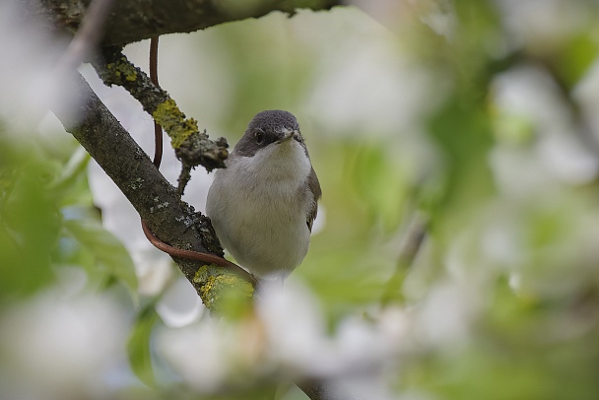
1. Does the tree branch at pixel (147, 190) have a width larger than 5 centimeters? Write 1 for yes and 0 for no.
0
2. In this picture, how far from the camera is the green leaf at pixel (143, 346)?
47.9 centimeters
